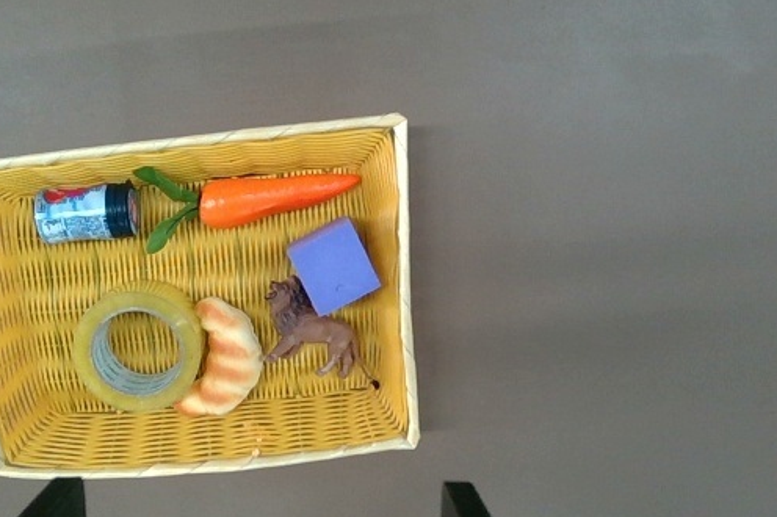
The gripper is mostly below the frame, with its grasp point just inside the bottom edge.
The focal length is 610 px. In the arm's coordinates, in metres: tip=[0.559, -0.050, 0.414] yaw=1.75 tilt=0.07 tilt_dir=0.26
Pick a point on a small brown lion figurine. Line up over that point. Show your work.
Small brown lion figurine: pixel (299, 326)
Going straight down, the gripper lands at: (290, 268)
Gap right in the picture ≈ 0.008 m
Gap up in the picture ≈ -0.056 m
Picture right, in the arm's axes = (cos(yaw), sin(yaw)) = (cos(1.75), sin(1.75)) = (-0.178, 0.984)
Picture up, in the arm's axes = (-sin(yaw), cos(yaw)) = (-0.984, -0.178)
Move = gap right · picture right + gap up · picture up = 0.008 · (-0.178, 0.984) + (-0.056) · (-0.984, -0.178) = (0.054, 0.018) m
Target = tip + move = (0.559, -0.050) + (0.054, 0.018) = (0.613, -0.032) m
Distance to move = √(0.054² + 0.018²) = 0.057 m
Lined up already (within 0.02 m)? 0.057 ≥ 0.02, so no
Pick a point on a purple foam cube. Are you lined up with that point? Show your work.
Purple foam cube: pixel (331, 260)
Going straight down, the gripper lands at: (290, 268)
Gap right in the picture ≈ 0.035 m
Gap up in the picture ≈ 0.007 m
Picture right, in the arm's axes = (cos(yaw), sin(yaw)) = (cos(1.75), sin(1.75)) = (-0.178, 0.984)
Picture up, in the arm's axes = (-sin(yaw), cos(yaw)) = (-0.984, -0.178)
Move = gap right · picture right + gap up · picture up = 0.035 · (-0.178, 0.984) + 0.007 · (-0.984, -0.178) = (-0.013, 0.033) m
Target = tip + move = (0.559, -0.050) + (-0.013, 0.033) = (0.546, -0.017) m
Distance to move = √((-0.013)² + 0.033²) = 0.035 m
Lined up (within 0.02 m)? 0.035 ≥ 0.02, so no
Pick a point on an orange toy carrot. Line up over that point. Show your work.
Orange toy carrot: pixel (231, 202)
Going straight down, the gripper lands at: (290, 268)
Gap right in the picture ≈ -0.050 m
Gap up in the picture ≈ 0.055 m
Picture right, in the arm's axes = (cos(yaw), sin(yaw)) = (cos(1.75), sin(1.75)) = (-0.178, 0.984)
Picture up, in the arm's axes = (-sin(yaw), cos(yaw)) = (-0.984, -0.178)
Move = gap right · picture right + gap up · picture up = -0.050 · (-0.178, 0.984) + 0.055 · (-0.984, -0.178) = (-0.045, -0.059) m
Target = tip + move = (0.559, -0.050) + (-0.045, -0.059) = (0.514, -0.109) m
Distance to move = √((-0.045)² + (-0.059)²) = 0.074 m
Lined up already (within 0.02 m)? 0.074 ≥ 0.02, so no
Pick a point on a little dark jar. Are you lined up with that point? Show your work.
Little dark jar: pixel (83, 213)
Going straight down, the gripper lands at: (290, 268)
Gap right in the picture ≈ -0.172 m
Gap up in the picture ≈ 0.048 m
Picture right, in the arm's axes = (cos(yaw), sin(yaw)) = (cos(1.75), sin(1.75)) = (-0.178, 0.984)
Picture up, in the arm's axes = (-sin(yaw), cos(yaw)) = (-0.984, -0.178)
Move = gap right · picture right + gap up · picture up = -0.172 · (-0.178, 0.984) + 0.048 · (-0.984, -0.178) = (-0.017, -0.178) m
Target = tip + move = (0.559, -0.050) + (-0.017, -0.178) = (0.542, -0.228) m
Distance to move = √((-0.017)² + (-0.178)²) = 0.179 m
Lined up (within 0.02 m)? 0.179 ≥ 0.02, so no
